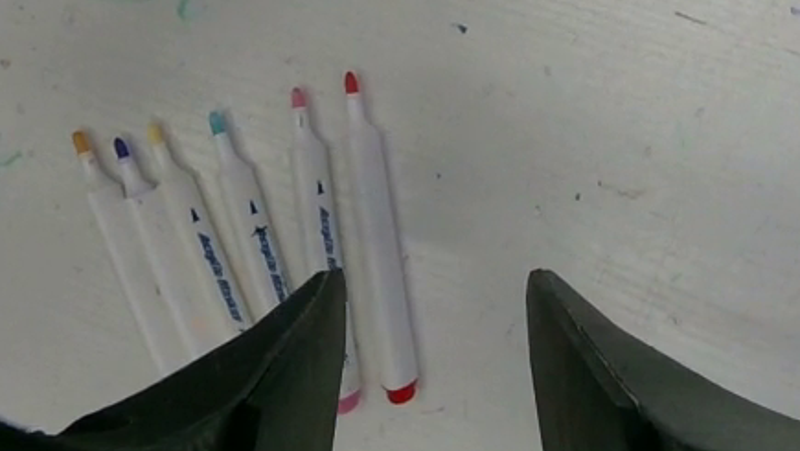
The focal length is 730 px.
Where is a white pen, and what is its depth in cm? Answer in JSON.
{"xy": [366, 159], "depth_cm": 24.2}
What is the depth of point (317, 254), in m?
0.246
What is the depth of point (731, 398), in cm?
7.9
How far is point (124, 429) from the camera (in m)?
0.074
